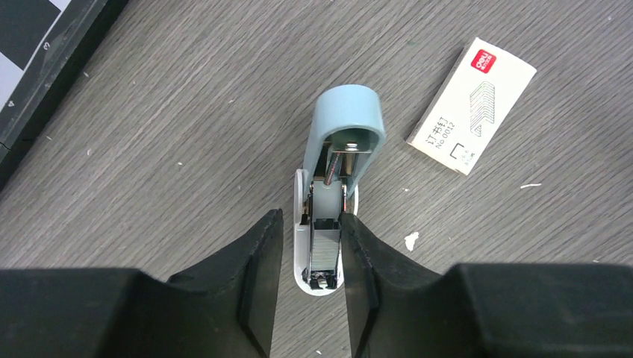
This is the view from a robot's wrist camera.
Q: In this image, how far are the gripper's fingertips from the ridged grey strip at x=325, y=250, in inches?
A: 0.7
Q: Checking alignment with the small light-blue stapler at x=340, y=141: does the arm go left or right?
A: right
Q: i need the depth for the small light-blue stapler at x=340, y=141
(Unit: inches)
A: 4.2
